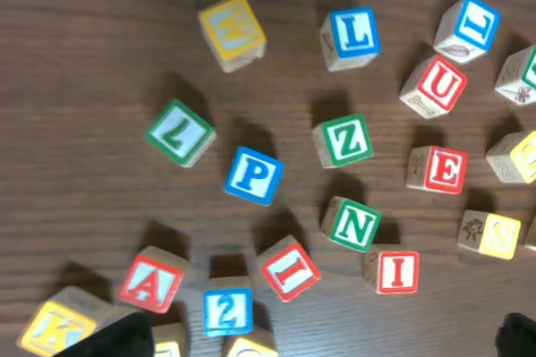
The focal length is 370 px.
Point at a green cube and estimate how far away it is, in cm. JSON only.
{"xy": [181, 135], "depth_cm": 22.0}
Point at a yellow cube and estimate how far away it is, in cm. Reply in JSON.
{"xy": [249, 355], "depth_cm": 23.9}
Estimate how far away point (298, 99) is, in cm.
26.4
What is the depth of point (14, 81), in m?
0.224
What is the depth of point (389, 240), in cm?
28.7
